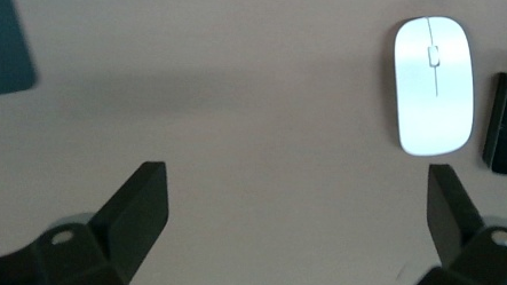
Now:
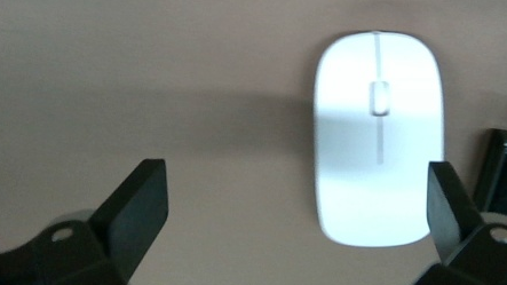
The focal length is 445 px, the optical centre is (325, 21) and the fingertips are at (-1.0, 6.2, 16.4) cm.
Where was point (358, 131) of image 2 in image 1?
[422, 77]
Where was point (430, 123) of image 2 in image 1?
[464, 70]
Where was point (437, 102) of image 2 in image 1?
[468, 57]
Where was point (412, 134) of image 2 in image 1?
[454, 76]
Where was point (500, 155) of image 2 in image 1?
[506, 86]
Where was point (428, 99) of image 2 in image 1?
[462, 55]
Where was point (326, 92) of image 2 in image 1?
[401, 55]
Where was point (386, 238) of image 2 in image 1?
[442, 145]
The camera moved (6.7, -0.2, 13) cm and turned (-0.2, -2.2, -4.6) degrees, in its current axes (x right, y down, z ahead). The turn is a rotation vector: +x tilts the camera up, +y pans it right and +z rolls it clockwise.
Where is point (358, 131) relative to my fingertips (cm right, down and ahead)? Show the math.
Same point in image 1: (422, 77)
Lens distortion: small
Without the rotation = (422, 77) rotated by (0.2, 2.2, 4.6) degrees = (435, 84)
Shift in x = 435 - 358 = 77 px
Pixels from centre = 435 - 325 = 110 px
Depth = (focal length × move right - pixels from centre × move ahead) / shift = (445 × 6.7 - 110 × 13) / 77 = (2981.5 - 1430) / 77 = 1551.5 / 77 = 20.1 cm
Right of the camera = (x - centre x) × depth / focal length = (358 - 325) × 20.1 / 445 = 1.5 cm
Down from the camera = (y - centre y) × depth / focal length = (131 - 21) × 20.1 / 445 = 5.0 cm
Offset = (right, down, depth) - fingertips = (1.5, 5.0, 20.1) - (-1.0, 6.2, 16.4) = (2.5, -1.2, 3.7) cm
If I closed now, would that point be between the fingertips? no
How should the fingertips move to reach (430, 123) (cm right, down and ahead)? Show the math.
Same point in image 1: (464, 70)
Lens distortion: small
Without the rotation = (464, 70) rotated by (0.2, 2.2, 4.6) degrees = (479, 81)
Shift in x = 479 - 430 = 49 px
Pixels from centre = 479 - 325 = 154 px
Depth = (focal length × move right - pixels from centre × move ahead) / shift = (445 × 6.7 - 154 × 13) / 49 = (2981.5 - 2002) / 49 = 979.5 / 49 = 20.0 cm
Right of the camera = (x - centre x) × depth / focal length = (430 - 325) × 20.0 / 445 = 4.7 cm
Down from the camera = (y - centre y) × depth / focal length = (123 - 21) × 20.0 / 445 = 4.6 cm
Offset = (right, down, depth) - fingertips = (4.7, 4.6, 20.0) - (-1.0, 6.2, 16.4) = (5.7, -1.6, 3.6) cm
If I closed now, would that point be between the fingertips? no
